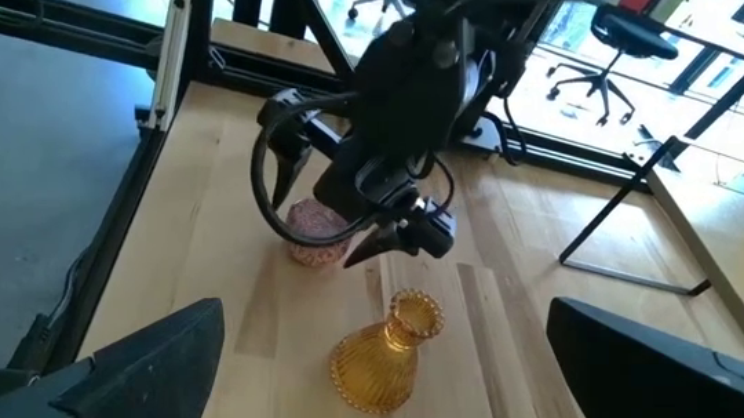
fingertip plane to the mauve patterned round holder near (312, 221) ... 28.0cm
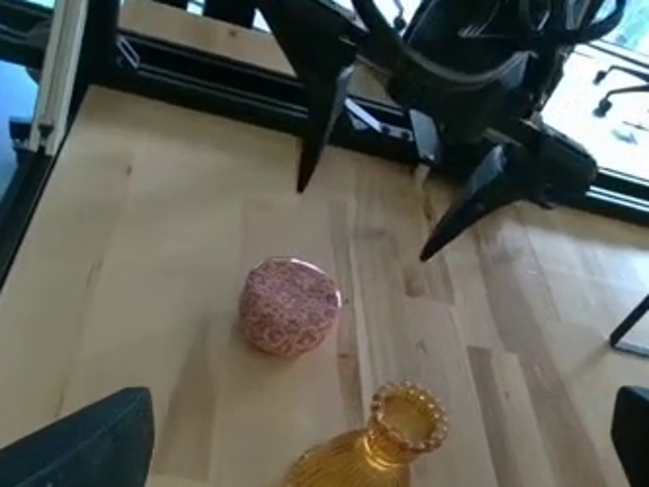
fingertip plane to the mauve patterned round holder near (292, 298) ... 27.8cm
